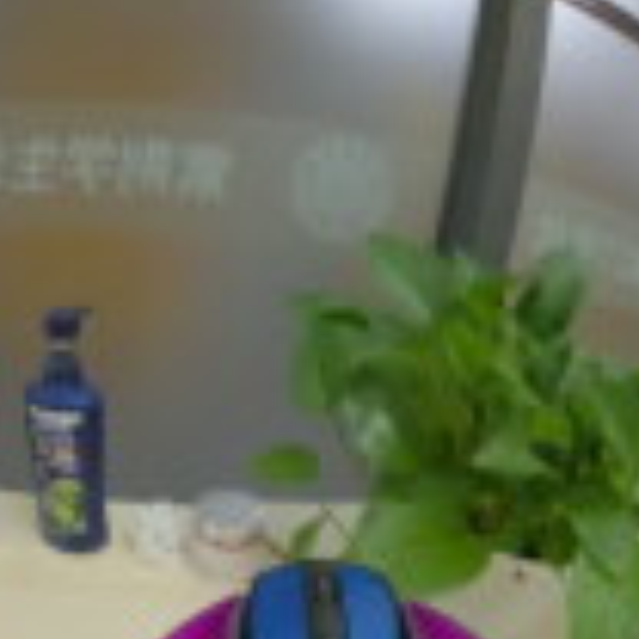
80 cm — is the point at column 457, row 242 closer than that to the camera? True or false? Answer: True
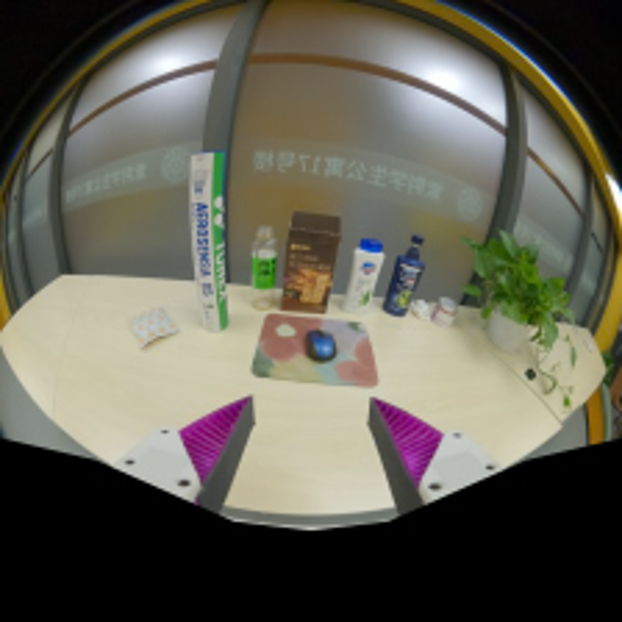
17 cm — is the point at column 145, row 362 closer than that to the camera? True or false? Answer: False
